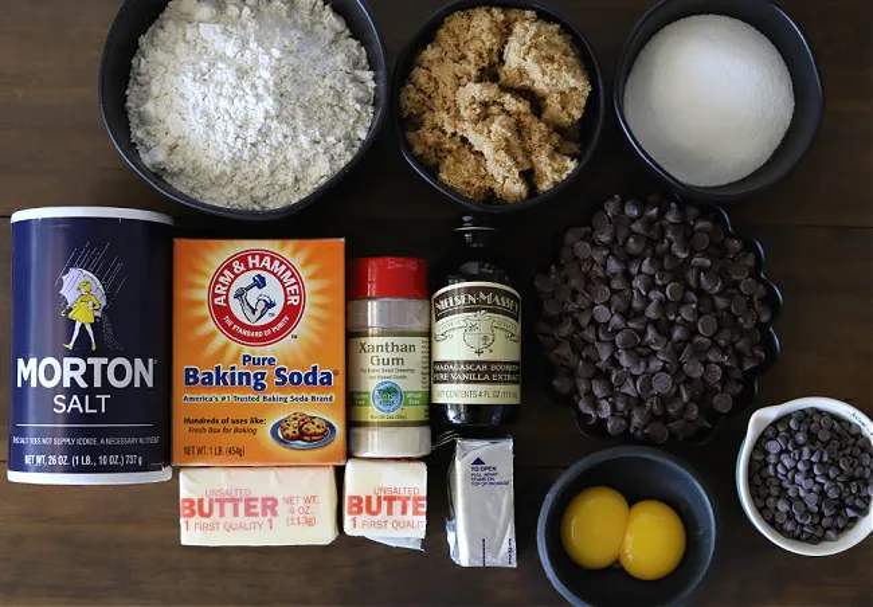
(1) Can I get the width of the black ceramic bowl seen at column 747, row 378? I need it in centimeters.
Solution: 13 centimeters.
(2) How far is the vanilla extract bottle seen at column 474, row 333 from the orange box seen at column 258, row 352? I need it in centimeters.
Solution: 12 centimeters.
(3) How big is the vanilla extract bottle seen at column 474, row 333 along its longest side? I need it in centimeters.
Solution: 11 centimeters.
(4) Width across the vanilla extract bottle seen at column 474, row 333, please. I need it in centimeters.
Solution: 5 centimeters.
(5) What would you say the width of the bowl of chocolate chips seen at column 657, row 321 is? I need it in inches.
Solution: 5 inches.
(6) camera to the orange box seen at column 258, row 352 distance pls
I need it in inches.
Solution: 27 inches.
